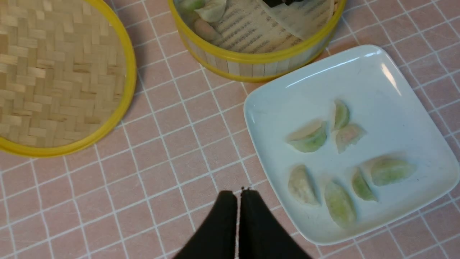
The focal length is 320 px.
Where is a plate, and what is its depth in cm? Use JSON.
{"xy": [357, 76], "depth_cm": 48.6}
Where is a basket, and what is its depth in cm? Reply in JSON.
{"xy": [242, 67], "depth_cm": 45.4}
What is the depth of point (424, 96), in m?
0.48
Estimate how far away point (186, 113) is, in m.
0.49
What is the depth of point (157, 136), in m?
0.48
